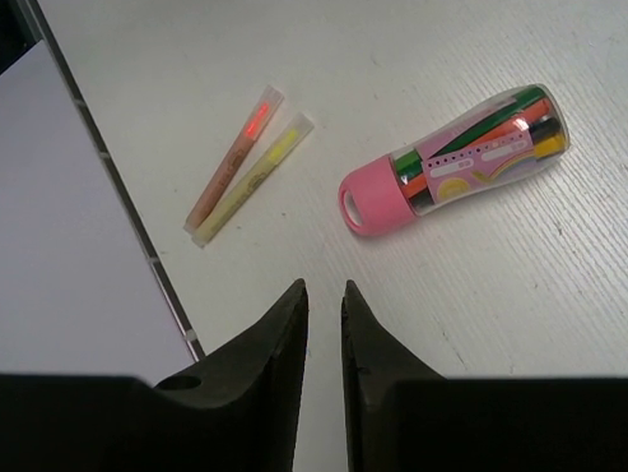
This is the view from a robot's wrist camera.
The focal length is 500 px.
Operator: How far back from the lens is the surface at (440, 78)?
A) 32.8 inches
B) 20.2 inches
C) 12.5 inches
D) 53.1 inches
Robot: C) 12.5 inches
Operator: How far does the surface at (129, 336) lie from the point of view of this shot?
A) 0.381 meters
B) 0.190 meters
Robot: A) 0.381 meters
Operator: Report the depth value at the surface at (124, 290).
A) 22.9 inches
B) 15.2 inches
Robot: B) 15.2 inches
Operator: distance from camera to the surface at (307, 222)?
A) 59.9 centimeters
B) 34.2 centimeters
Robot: B) 34.2 centimeters
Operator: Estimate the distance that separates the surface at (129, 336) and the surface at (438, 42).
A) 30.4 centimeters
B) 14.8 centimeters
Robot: A) 30.4 centimeters
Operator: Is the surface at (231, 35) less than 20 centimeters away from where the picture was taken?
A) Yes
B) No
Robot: B) No
